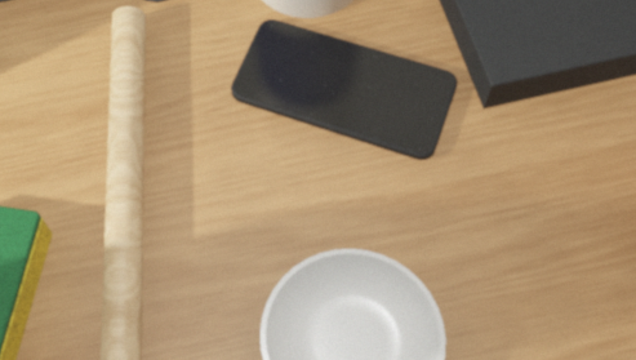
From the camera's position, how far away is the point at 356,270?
1.783 ft

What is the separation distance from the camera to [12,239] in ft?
1.71

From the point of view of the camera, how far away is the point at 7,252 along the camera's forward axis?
1.701 ft

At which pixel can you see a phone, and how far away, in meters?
(346, 88), 0.602 meters

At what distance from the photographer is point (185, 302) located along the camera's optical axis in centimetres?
54.4

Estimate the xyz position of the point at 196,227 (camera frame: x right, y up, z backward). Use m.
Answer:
(-0.079, -0.031, -0.565)

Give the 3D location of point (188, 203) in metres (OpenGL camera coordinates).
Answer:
(-0.086, -0.016, -0.573)

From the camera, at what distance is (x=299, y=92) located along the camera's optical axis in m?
0.60

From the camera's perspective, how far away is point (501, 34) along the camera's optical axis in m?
0.59

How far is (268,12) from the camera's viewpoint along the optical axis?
63.8 cm

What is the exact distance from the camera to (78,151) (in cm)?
58.7
